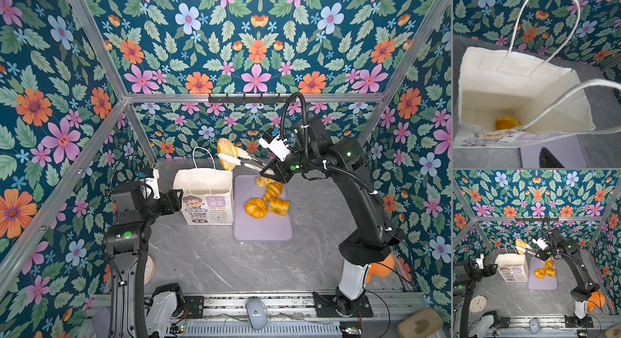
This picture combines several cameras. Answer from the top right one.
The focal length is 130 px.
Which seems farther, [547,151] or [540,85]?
[540,85]

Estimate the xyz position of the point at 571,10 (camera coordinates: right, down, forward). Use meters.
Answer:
(0.135, -0.292, 0.620)

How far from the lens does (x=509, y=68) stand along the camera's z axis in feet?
0.771

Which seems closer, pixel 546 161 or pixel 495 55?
pixel 546 161

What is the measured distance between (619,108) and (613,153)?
27.7cm

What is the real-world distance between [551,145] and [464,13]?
0.578m

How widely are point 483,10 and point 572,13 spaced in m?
0.383

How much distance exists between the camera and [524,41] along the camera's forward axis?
679 millimetres

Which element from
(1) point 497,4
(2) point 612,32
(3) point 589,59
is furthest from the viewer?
(3) point 589,59

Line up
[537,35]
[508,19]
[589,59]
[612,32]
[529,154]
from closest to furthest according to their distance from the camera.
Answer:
[529,154]
[508,19]
[537,35]
[612,32]
[589,59]

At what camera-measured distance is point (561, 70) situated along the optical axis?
278mm

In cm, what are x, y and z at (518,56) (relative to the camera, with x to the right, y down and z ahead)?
(-3.2, -4.3, 21.5)

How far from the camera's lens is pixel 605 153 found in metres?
0.650

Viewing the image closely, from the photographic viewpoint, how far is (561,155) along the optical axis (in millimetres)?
517

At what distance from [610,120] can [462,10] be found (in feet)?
2.725

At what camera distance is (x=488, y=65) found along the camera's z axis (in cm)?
21.3

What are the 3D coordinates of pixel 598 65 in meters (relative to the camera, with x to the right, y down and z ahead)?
(0.376, -0.114, 1.035)

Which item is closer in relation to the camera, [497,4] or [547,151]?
[547,151]

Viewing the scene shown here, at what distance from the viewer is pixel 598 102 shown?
2.669 feet

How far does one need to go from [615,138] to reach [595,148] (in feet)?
0.491

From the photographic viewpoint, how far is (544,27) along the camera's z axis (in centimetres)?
64.8

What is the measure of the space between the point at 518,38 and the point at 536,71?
0.443 m

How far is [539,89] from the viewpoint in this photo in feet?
1.063
